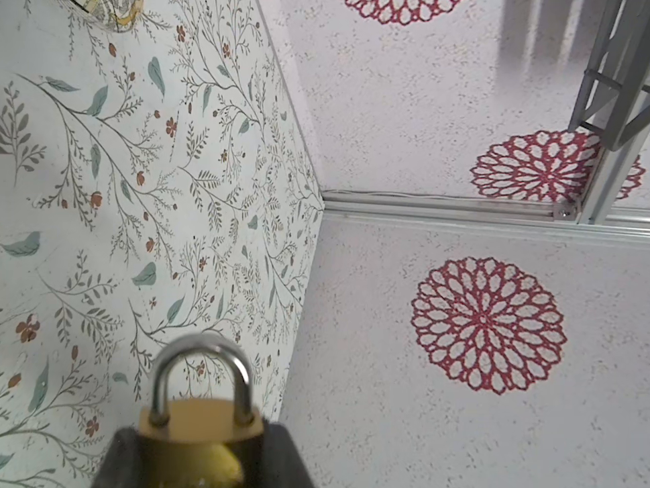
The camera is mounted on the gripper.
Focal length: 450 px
how far away is the spot at (323, 79) from the camera in this shot
0.698 meters

how far behind the spot at (94, 61), depth-wise, is the spot at (617, 95)?
0.218 meters

How far from the camera would you say the spot at (502, 111) is?
0.706 meters

The spot at (492, 154) is how far from the camera?
0.782 meters

